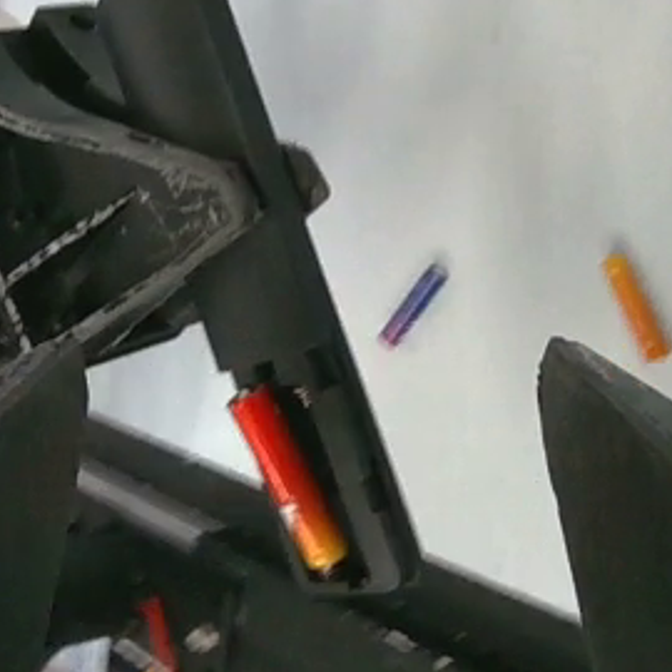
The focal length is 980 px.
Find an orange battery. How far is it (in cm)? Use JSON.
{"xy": [289, 481], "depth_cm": 21.5}
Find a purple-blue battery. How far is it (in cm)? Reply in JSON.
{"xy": [434, 280], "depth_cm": 43.8}
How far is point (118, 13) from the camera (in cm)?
22.3
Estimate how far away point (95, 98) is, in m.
0.260
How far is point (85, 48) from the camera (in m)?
0.278
